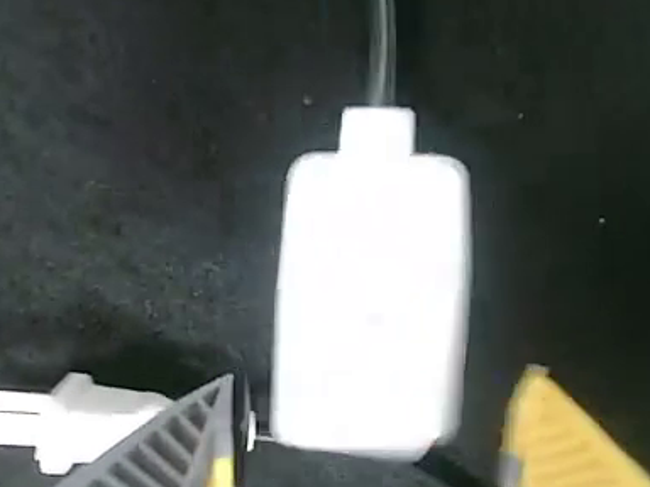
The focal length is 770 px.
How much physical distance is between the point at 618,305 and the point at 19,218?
0.369ft

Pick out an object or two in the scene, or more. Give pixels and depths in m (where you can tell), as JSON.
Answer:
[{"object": "white rectangular block", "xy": [373, 306]}, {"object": "small white two-prong plug", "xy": [63, 411], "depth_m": 0.134}]

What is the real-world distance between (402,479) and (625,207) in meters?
0.071

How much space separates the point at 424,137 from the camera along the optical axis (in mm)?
135

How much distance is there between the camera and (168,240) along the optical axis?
0.463 ft

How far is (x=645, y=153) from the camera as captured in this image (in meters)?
0.137

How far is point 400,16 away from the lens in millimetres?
128

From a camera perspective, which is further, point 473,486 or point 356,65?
point 473,486

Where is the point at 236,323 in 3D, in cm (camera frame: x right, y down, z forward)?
(-1.7, 1.6, 14.8)

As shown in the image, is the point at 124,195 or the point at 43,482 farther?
the point at 43,482

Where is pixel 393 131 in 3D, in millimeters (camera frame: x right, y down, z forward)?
(10, -16, 113)

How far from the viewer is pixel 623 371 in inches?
6.04

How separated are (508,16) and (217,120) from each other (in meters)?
0.051

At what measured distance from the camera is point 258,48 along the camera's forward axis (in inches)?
5.07

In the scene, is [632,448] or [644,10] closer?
[644,10]

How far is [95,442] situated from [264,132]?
0.208 ft

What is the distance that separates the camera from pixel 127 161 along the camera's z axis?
13.5cm

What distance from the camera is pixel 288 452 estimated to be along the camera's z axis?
15.9 centimetres
